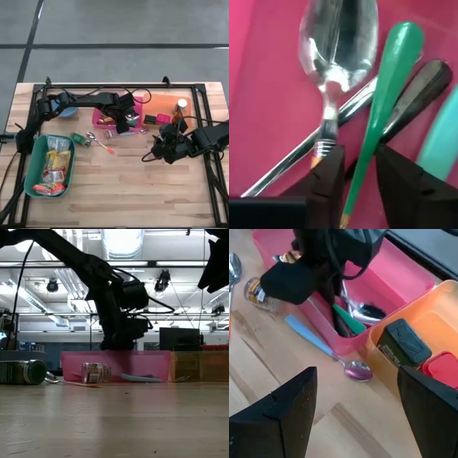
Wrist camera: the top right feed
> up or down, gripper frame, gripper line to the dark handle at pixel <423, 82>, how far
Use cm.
up by 3.4 cm
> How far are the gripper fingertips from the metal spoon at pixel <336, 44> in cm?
5.8 cm
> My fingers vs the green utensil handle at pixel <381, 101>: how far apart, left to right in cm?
right by 1.1 cm
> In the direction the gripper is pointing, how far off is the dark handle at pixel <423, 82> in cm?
1.7 cm
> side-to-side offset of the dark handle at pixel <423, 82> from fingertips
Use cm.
right by 3.5 cm
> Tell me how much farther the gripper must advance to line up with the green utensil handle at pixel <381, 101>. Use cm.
0.8 cm
